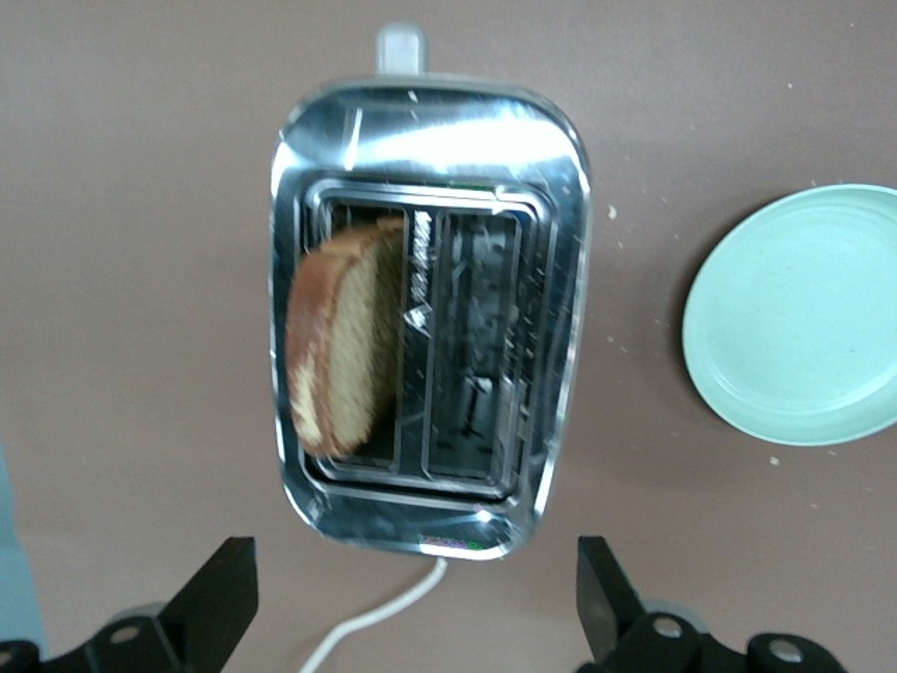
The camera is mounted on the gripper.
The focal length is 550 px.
Query: Measuring x from the photo's centre, increasing to the right, is the mint-green plate at 789,325's horizontal error positive or negative?
A: negative B: positive
Result: B
Query: If this photo were mirrored left to right, would the mint-green plate at 789,325 end up on the left half?
A: no B: yes
Result: B
